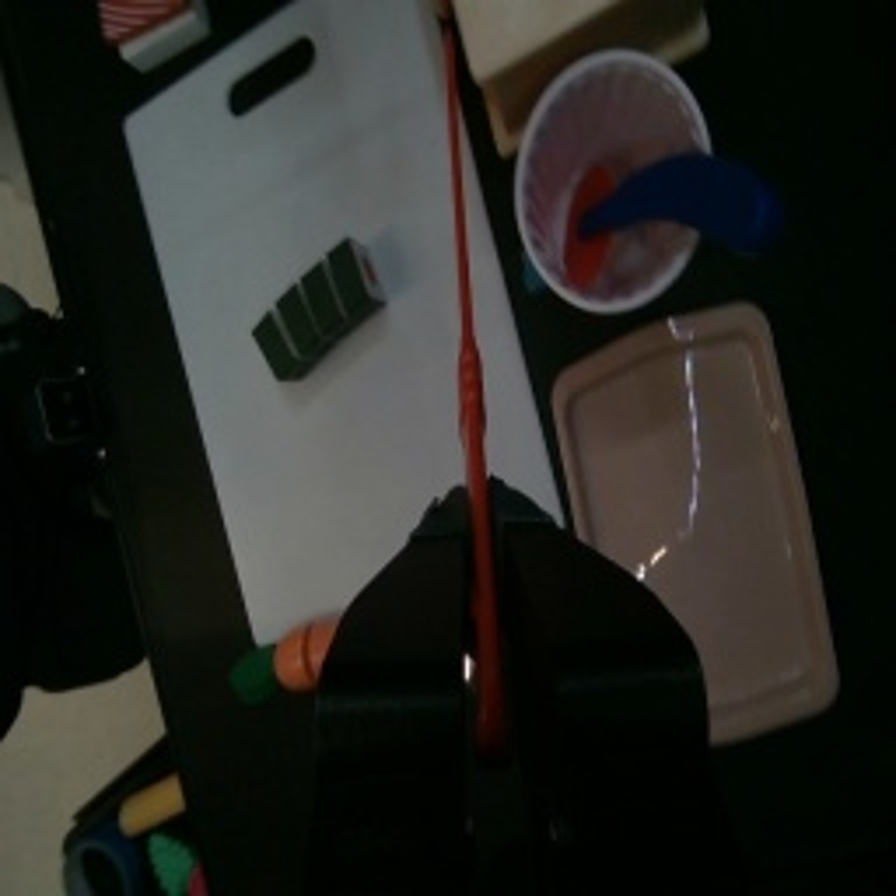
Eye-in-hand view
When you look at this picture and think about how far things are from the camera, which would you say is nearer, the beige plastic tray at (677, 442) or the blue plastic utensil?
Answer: The blue plastic utensil
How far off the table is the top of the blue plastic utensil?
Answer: Roughly 14.9 centimeters
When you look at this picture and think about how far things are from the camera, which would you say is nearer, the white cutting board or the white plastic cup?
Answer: The white plastic cup
